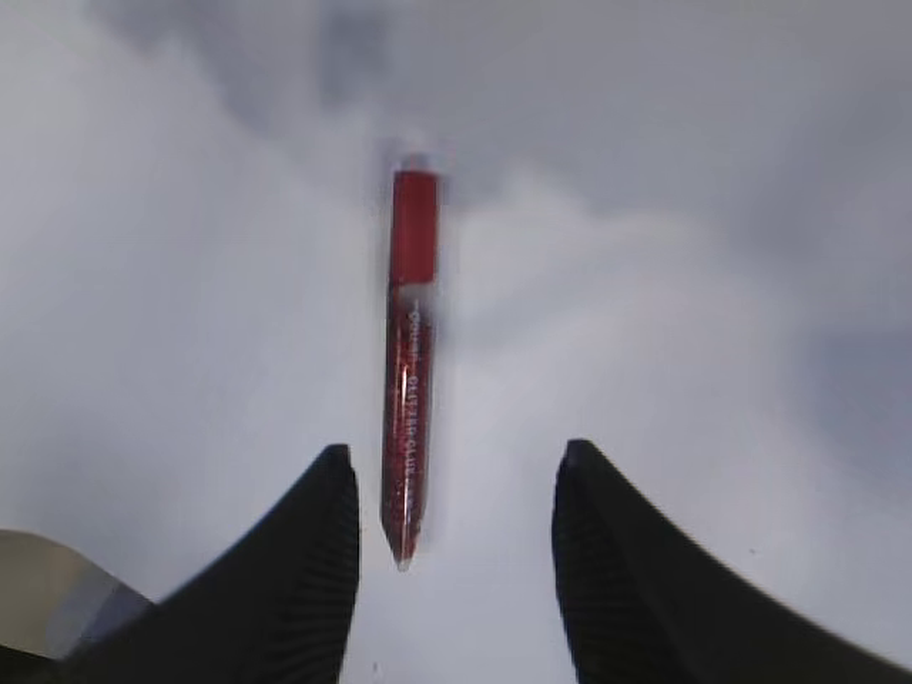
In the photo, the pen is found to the left of the gripper.
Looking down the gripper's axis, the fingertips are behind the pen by 8.8 cm.
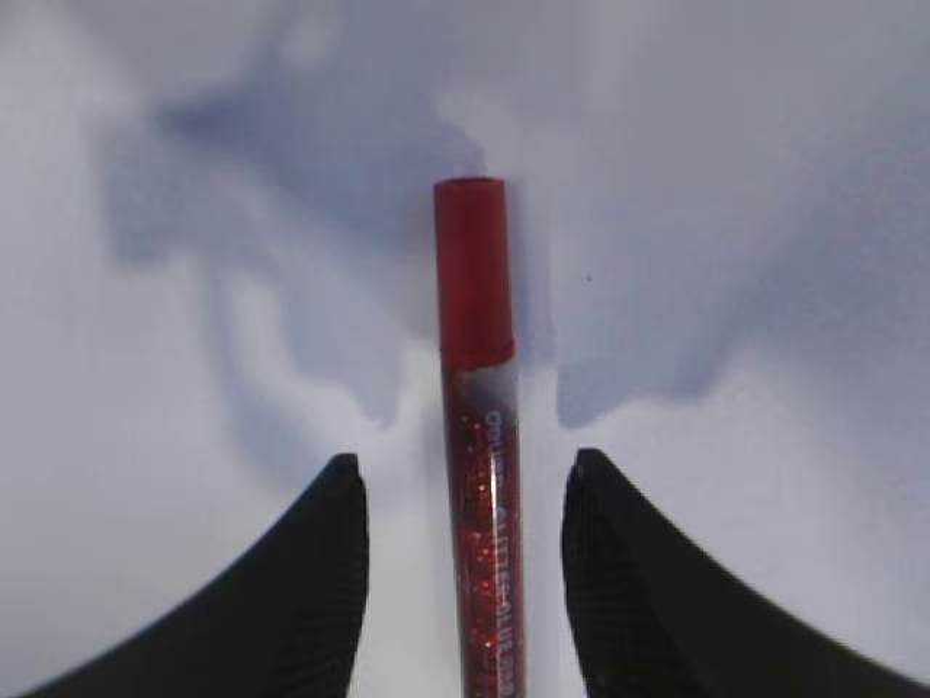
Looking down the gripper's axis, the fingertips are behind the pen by 1.2 cm.
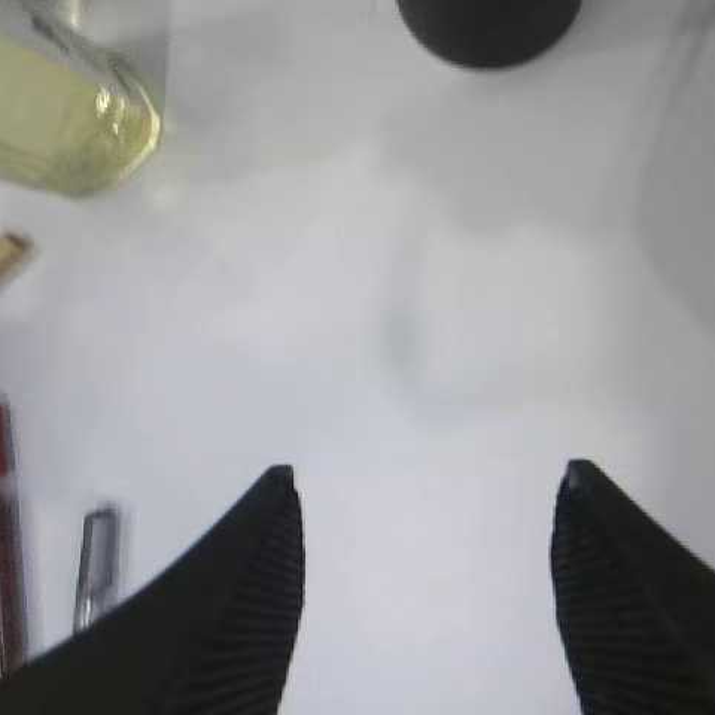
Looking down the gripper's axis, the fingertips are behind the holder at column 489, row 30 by 18.7 cm.
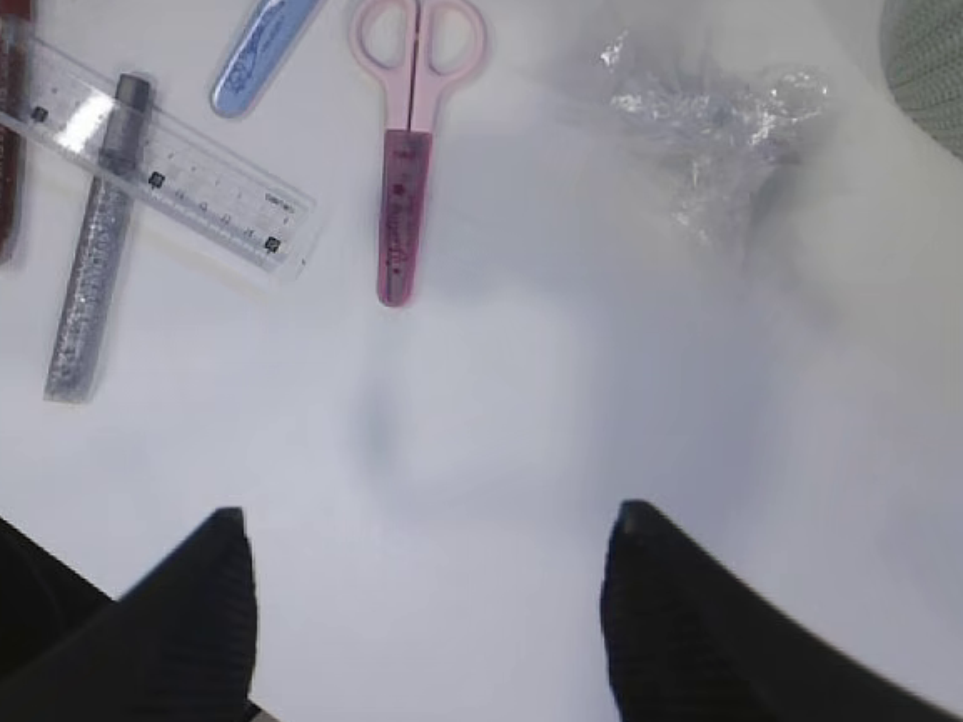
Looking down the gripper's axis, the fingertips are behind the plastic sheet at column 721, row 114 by 23.1 cm.
